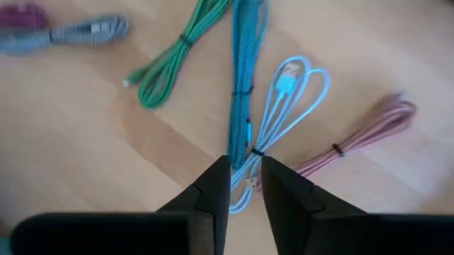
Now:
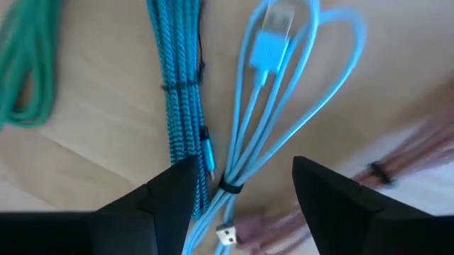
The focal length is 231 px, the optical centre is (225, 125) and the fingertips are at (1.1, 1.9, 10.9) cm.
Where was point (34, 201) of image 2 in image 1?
[136, 156]
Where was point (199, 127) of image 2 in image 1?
[246, 116]
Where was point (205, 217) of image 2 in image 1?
[241, 170]
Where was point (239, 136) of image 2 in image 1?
[265, 124]
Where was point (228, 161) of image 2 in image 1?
[258, 137]
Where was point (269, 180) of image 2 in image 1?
[283, 146]
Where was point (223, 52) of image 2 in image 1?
[263, 81]
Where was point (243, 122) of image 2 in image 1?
[269, 117]
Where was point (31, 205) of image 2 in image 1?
[135, 159]
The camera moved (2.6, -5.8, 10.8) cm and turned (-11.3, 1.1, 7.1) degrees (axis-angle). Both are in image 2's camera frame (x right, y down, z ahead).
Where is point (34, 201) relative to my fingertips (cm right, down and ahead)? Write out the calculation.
In image 1: (136, 156)
Lens distortion: small
With the camera's turn undone = (136, 156) rotated by (11.3, -1.1, -7.1) degrees = (134, 121)
Disparity in x = 134 - 34 = 100 px
Pixels from centre = 134 - 225 = -91 px
Depth = (focal length * move right - pixels from centre * move ahead) / disparity = (231 * 2.6 - (-91) * 10.8) / 100 = (600.6 - (-982.8)) / 100 = 1583.4 / 100 = 15.8 cm
Right of the camera: about -13.2 cm
Down from the camera: about 5.3 cm
From the fingertips = (right, down, depth) - fingertips = (-13.2, 5.3, 15.8) - (1.1, 1.9, 10.9) = (-14.3, 3.4, 4.9) cm
If I closed now, would that point be between the fingertips? no
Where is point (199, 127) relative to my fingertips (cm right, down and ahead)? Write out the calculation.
In image 1: (246, 116)
Lens distortion: small
With the camera's turn undone = (246, 116) rotated by (11.3, -1.1, -7.1) degrees = (238, 67)
Disparity in y = 67 - 127 = -60 px
Pixels from centre = 67 - 125 = -58 px
Depth = (focal length * move down - pixels from centre * move ahead) / disparity = (231 * (-5.8) - (-58) * 10.8) / (-60) = (-1339.8 - (-626.4)) / (-60) = -713.4 / (-60) = 11.9 cm
Right of the camera = (x - centre x) * depth / focal length = (199 - 225) * 11.9 / 231 = -1.3 cm
Down from the camera = (y - centre y) * depth / focal length = (127 - 125) * 11.9 / 231 = 0.1 cm
From the fingertips = (right, down, depth) - fingertips = (-1.3, 0.1, 11.9) - (1.1, 1.9, 10.9) = (-2.4, -1.8, 1.0) cm
If I closed now, would that point be between the fingertips? no
